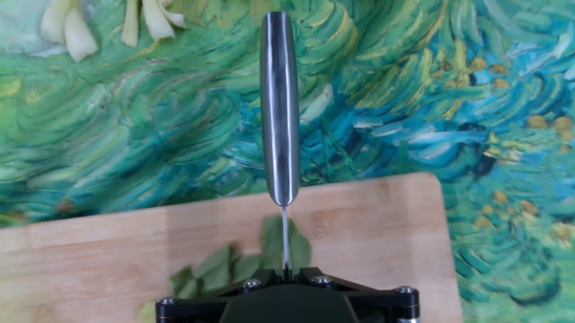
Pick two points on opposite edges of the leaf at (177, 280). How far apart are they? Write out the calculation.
True size ≈ 2.0 cm
Edge pixels: (171, 289), (190, 267)
Apparent size = √((190 − 171)² + (289 − 267)²) = 29 px
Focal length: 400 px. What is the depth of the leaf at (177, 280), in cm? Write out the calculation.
Distance = focal length × true size ÷ apparent size = 400 × 2.0 ÷ 29 = 27.6 cm
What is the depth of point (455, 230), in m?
0.324
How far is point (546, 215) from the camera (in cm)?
32.6
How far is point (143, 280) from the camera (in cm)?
28.6
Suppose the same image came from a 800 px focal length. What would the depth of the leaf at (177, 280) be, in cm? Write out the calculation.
Distance = focal length × true size ÷ apparent size = 800 × 2.0 ÷ 29 = 55.2 cm
